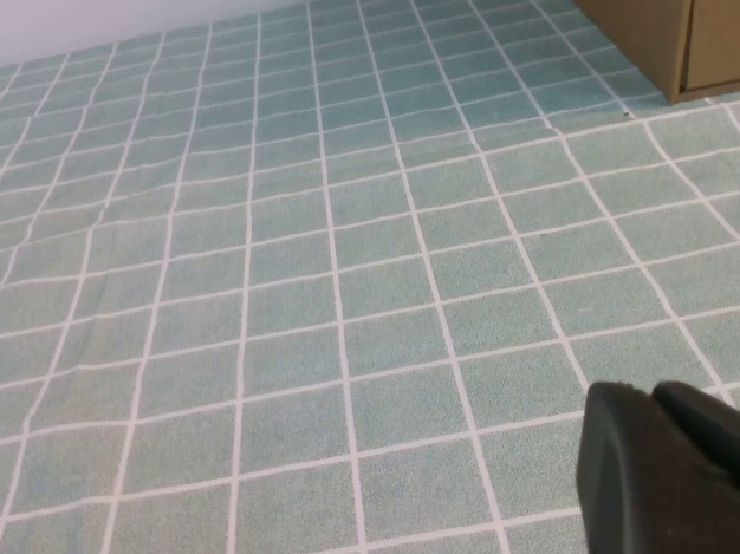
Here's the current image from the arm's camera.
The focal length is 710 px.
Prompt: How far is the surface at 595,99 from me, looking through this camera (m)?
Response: Estimated at 0.466 meters.

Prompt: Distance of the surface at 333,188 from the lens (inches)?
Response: About 17.1 inches from the camera.

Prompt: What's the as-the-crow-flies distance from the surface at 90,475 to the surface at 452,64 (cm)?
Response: roughly 38.8 centimeters

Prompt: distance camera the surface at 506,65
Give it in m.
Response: I'd estimate 0.525 meters.

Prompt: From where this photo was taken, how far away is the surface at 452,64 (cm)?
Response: 54.2 centimeters, roughly.

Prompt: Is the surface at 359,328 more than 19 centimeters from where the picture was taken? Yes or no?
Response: Yes.

